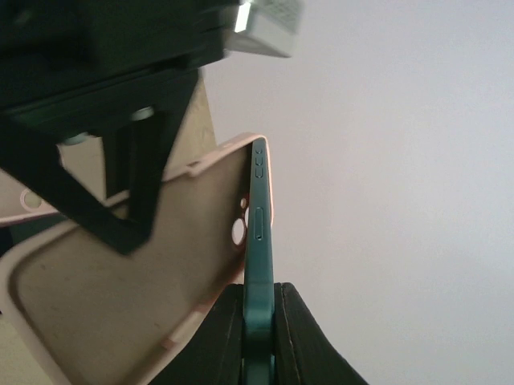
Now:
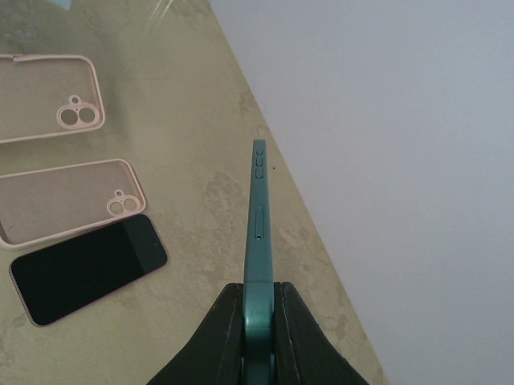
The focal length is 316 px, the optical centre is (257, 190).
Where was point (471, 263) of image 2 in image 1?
[366, 306]
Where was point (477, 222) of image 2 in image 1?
[380, 274]
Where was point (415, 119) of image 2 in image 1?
[356, 172]
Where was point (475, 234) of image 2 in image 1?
[376, 284]
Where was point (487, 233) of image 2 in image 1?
[386, 285]
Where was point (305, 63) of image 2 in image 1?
[270, 83]
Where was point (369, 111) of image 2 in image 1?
[318, 151]
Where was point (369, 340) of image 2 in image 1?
hidden
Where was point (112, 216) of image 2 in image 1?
[24, 209]
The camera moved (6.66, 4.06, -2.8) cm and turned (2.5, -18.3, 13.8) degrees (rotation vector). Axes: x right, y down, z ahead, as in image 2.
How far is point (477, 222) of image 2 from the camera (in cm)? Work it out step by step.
Match in image 1: (380, 274)
Lens distortion: small
With the camera's turn undone = (380, 274) rotated by (-2.5, 18.3, -13.8) degrees = (544, 256)
Parallax in x = 544 - 477 = 67 px
Pixels from centre = 544 - 257 = 287 px
Depth = (focal length · move right - pixels from centre · move ahead) / parallax = (316 · 6.66 - 287 · (-2.8)) / 67 = (2104.56 - (-803.6)) / 67 = 2908.16 / 67 = 43.4 cm
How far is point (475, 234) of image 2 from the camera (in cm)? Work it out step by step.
Match in image 1: (376, 284)
Lens distortion: small
With the camera's turn undone = (376, 284) rotated by (-2.5, 18.3, -13.8) degrees = (542, 269)
Parallax in x = 542 - 475 = 67 px
Pixels from centre = 542 - 257 = 285 px
Depth = (focal length · move right - pixels from centre · move ahead) / parallax = (316 · 6.66 - 285 · (-2.8)) / 67 = (2104.56 - (-798)) / 67 = 2902.56 / 67 = 43.3 cm
